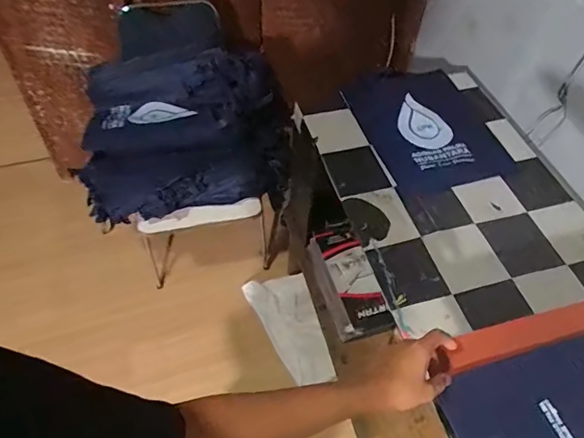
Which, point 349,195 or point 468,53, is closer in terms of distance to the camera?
point 349,195

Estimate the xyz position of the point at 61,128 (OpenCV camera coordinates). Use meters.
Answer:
(-0.889, -0.348, 1.798)

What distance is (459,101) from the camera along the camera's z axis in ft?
4.17

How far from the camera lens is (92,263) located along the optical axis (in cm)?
184.5

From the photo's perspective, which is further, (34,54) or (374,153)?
(34,54)

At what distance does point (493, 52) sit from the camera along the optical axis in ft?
4.51

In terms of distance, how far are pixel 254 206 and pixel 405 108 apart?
1.796ft

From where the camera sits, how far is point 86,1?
1.37 meters

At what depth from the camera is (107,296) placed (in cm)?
183.6

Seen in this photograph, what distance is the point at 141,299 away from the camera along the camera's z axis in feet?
5.99

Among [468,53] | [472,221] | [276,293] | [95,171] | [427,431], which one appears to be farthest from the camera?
[276,293]

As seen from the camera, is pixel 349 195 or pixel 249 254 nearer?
pixel 349 195

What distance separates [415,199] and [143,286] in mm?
1204

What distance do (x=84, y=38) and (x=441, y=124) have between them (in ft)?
3.73

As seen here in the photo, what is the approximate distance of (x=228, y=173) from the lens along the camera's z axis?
4.740ft

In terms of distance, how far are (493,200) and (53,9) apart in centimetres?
136.8

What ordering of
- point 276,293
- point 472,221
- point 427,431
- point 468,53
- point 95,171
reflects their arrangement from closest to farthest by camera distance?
1. point 472,221
2. point 427,431
3. point 95,171
4. point 468,53
5. point 276,293

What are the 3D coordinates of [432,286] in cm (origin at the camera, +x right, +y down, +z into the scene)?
(26.9, 12.9, 89.1)

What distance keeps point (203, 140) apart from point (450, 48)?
88.4 cm

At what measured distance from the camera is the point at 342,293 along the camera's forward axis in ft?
4.31

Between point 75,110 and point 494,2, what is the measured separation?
4.722 feet

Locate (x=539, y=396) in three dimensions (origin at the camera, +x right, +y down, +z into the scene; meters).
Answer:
(0.326, 0.234, 0.612)

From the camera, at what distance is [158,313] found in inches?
71.20
